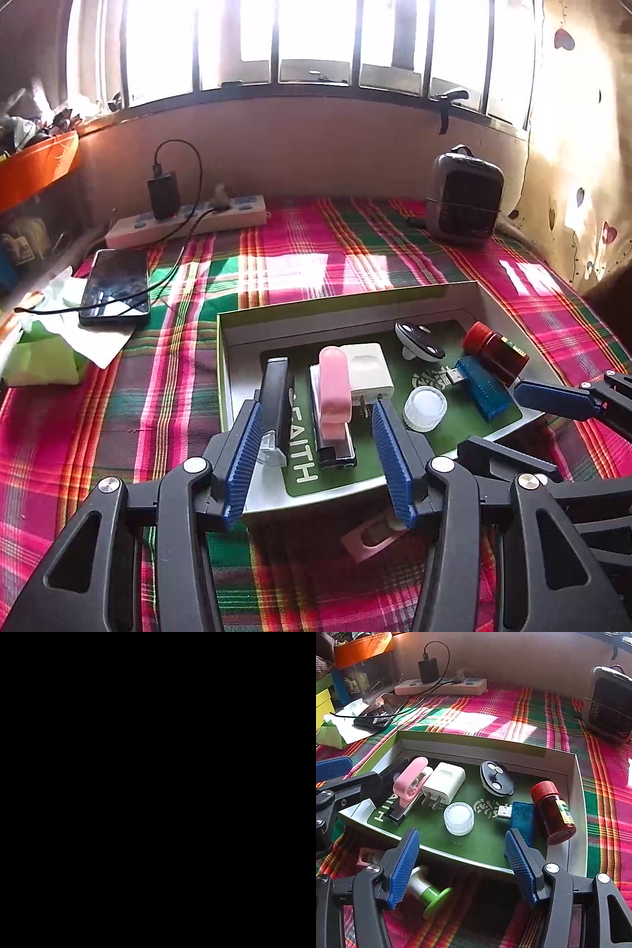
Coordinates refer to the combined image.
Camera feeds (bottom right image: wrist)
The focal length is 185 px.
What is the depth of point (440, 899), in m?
0.108
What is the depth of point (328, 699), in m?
0.427
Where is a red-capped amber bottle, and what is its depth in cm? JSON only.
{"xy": [553, 813], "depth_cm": 14.4}
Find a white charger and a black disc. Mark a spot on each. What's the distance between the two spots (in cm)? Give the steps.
White charger: pixel (444, 783), depth: about 19.1 cm
Black disc: pixel (497, 778), depth: about 19.2 cm
Gap across the image: about 5.5 cm
Depth gap = 19.2 - 19.1 = 0.1 cm
Distance = sqrt(gap across the image^2 + depth gap^2) = sqrt(5.5^2 + 0.1^2) = 5.5 cm
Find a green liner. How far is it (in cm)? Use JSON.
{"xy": [492, 842], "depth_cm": 16.3}
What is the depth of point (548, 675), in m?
0.398
